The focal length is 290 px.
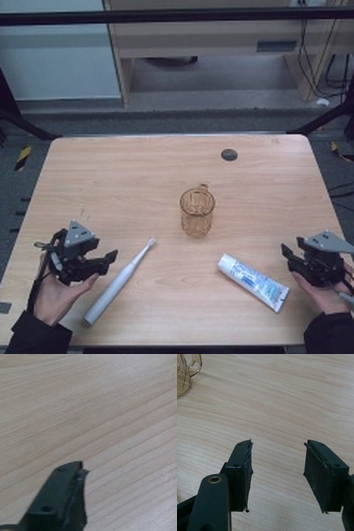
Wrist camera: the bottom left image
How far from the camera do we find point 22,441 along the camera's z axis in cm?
22.1

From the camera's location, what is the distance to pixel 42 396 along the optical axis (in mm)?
244

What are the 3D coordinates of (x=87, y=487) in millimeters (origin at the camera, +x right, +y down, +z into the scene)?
(0, 30, 196)

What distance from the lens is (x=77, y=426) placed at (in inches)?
8.80

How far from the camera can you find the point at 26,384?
0.253 meters

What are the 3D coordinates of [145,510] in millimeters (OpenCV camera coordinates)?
(37, 44, 182)

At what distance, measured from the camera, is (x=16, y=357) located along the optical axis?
0.271 meters

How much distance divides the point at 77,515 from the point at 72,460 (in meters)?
0.123

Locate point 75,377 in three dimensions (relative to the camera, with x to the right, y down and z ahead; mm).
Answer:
(-10, -54, 252)

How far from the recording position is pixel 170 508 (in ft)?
0.595

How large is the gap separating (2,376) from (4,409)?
3.8 centimetres

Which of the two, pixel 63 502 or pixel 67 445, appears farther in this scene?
pixel 67 445

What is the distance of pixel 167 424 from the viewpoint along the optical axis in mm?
218

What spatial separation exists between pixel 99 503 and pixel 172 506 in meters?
0.047

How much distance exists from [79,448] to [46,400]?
54mm

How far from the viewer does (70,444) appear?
0.215 metres

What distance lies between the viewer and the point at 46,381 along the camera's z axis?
252 mm

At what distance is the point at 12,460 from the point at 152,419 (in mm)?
107

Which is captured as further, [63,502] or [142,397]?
[142,397]

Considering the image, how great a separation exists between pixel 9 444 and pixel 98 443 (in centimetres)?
6.5
